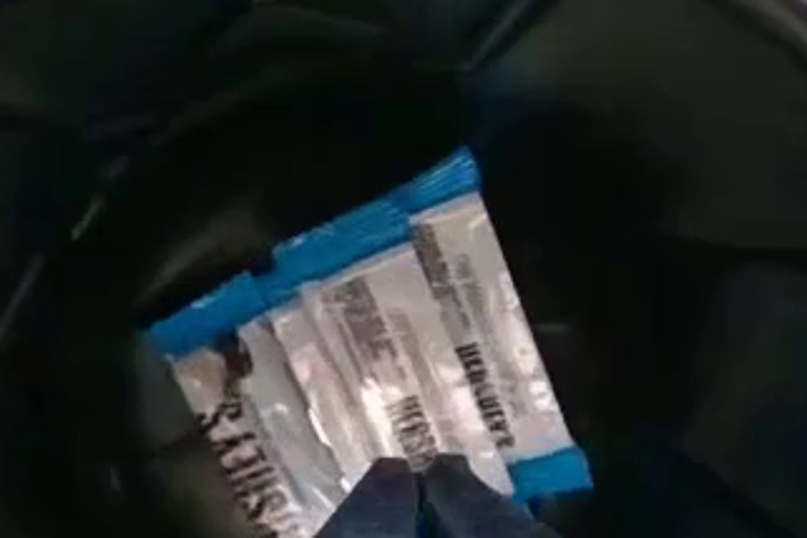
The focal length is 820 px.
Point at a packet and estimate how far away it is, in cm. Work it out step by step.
Position in the image: (217, 343)
Edges: (212, 445), (303, 397)
Size in the image = sqrt((303 - 212)**2 + (445 - 397)**2) = 103 px
True size ~ 2.7 cm
Depth = focal length * true size / size in the image = 820 * 2.7 / 103 = 21.5 cm
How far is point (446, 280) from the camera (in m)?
0.204
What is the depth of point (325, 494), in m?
0.217
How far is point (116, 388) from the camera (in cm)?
20.1
